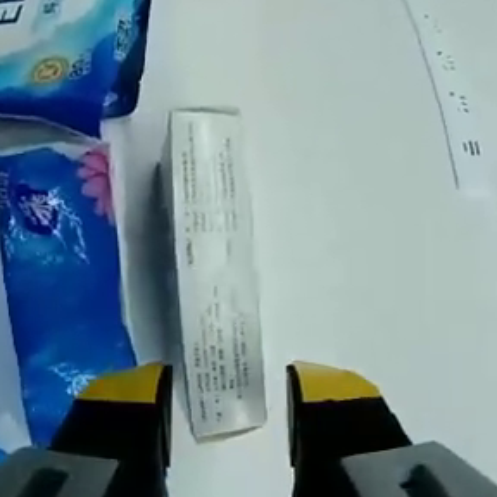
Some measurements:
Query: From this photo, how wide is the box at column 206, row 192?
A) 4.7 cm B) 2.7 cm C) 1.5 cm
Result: B
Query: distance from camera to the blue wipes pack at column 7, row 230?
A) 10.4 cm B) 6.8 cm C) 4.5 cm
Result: A
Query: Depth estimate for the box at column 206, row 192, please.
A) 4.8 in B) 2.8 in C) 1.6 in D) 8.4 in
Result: A
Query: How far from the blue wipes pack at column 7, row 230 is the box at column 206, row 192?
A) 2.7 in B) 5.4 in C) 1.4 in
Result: A
